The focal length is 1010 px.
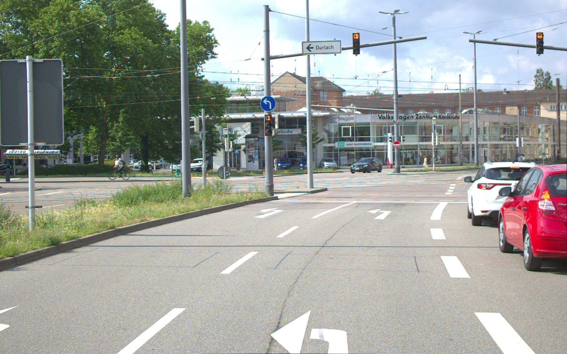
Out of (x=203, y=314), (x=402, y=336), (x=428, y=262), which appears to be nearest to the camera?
(x=402, y=336)

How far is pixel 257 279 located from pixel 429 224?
10917 mm

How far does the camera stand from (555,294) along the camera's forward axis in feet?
37.3

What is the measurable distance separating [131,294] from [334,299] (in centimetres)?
222

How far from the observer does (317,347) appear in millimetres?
8117

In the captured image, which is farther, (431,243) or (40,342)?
(431,243)

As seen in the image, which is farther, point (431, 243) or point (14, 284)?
point (431, 243)

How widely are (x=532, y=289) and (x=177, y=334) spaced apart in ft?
16.0

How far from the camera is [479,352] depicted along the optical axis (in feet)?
26.4

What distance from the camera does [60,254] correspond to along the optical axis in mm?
15143

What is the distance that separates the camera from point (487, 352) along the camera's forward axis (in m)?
8.06

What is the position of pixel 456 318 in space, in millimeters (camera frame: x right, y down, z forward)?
(1654, 1366, 9560)

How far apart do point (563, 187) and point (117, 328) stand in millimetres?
6783

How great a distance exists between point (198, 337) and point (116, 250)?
24.9 ft

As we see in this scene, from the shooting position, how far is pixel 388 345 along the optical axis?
8.21 meters

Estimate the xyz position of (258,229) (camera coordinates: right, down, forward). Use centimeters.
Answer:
(-46, 113, 2040)

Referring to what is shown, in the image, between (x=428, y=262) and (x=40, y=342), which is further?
(x=428, y=262)

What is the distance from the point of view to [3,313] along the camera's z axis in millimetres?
9718

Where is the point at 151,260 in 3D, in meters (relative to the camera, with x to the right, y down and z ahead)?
(-1.87, 1.24, 14.57)

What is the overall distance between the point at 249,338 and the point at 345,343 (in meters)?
0.83

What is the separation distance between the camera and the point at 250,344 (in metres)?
8.24

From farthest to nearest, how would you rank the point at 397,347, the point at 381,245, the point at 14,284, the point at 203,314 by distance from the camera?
the point at 381,245, the point at 14,284, the point at 203,314, the point at 397,347

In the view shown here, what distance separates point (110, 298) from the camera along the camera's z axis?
1072 centimetres
